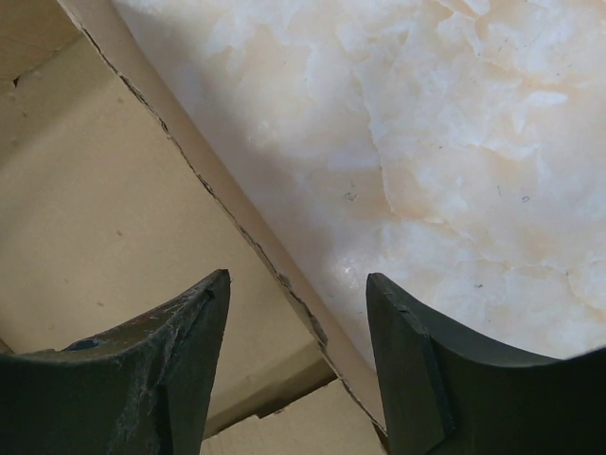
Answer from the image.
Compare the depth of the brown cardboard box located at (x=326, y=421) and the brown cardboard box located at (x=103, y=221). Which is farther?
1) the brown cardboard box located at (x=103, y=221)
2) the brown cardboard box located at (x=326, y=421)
2
